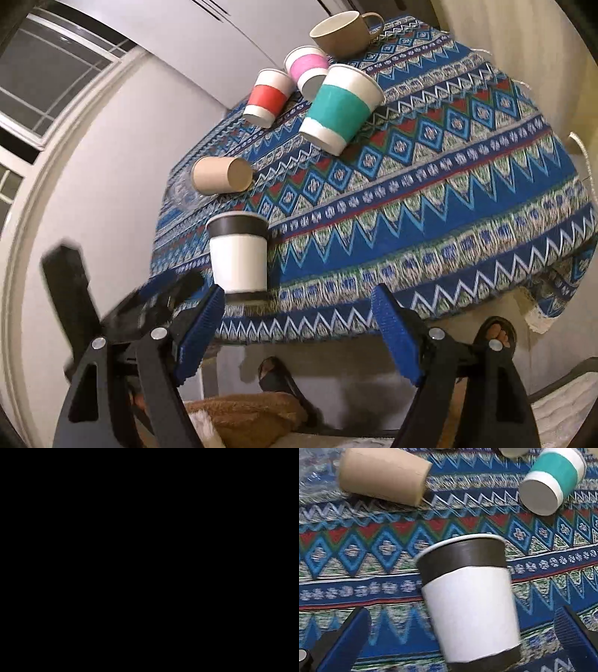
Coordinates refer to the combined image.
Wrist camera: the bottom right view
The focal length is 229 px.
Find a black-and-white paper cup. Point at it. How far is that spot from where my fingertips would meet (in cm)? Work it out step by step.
Where the fingertips would meet: at (463, 604), depth ≈ 13.1 cm
Black-and-white paper cup: at (469, 601), depth ≈ 14.5 cm
Ahead = object depth − fingertip depth = 14.5 − 13.1 = 1.4 cm
Right of the fingertips ≈ 0.4 cm
Down from the fingertips ≈ 0.2 cm
Distance = √(ahead² + right² + down²) = √(1.4² + 0.4² + 0.2²) = 1.5 cm
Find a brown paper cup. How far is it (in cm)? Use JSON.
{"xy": [384, 473], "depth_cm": 20.1}
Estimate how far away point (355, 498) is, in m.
0.236
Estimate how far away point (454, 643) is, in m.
0.146
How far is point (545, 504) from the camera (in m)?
0.255
